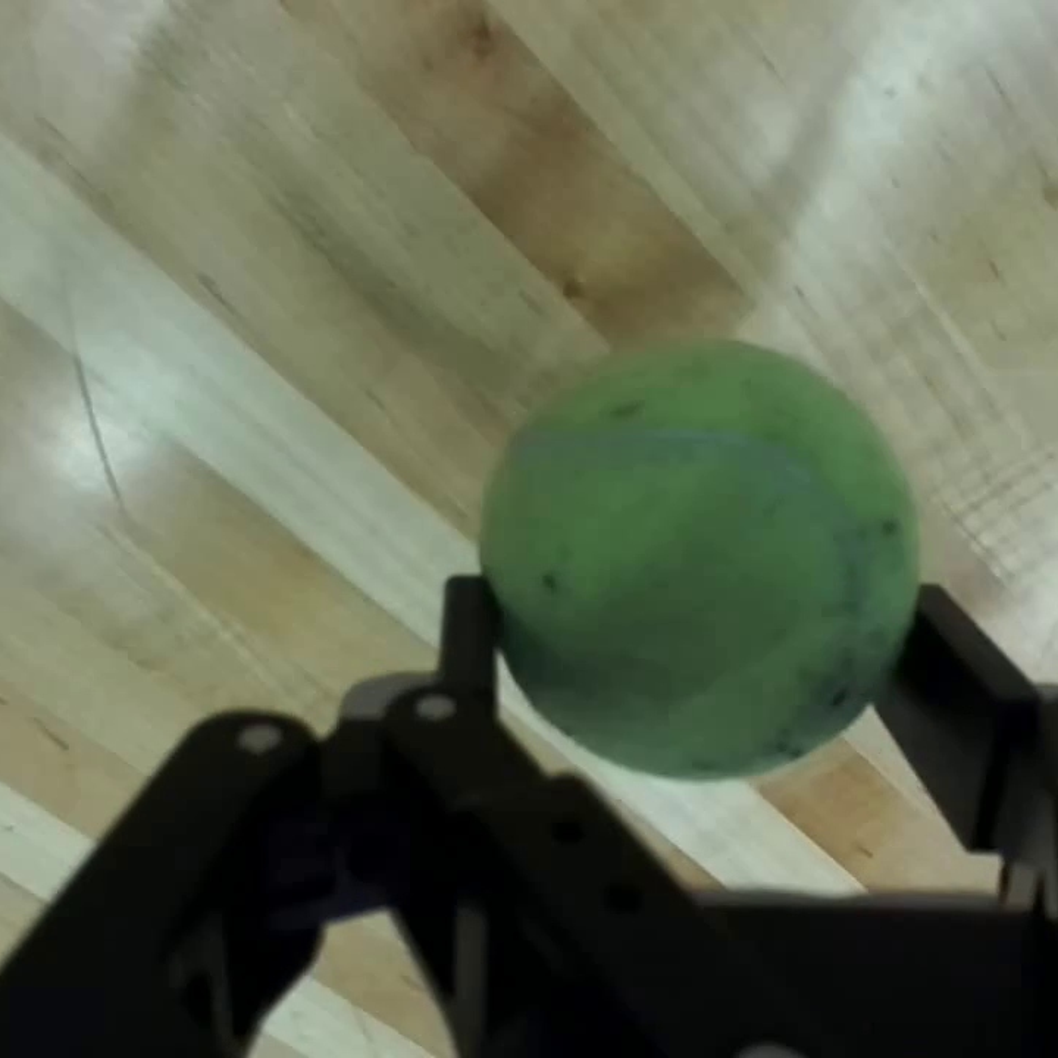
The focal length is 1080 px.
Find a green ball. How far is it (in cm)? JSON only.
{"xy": [703, 545], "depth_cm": 14.2}
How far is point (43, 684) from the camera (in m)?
0.253
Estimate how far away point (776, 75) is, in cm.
20.0
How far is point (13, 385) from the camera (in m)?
0.219
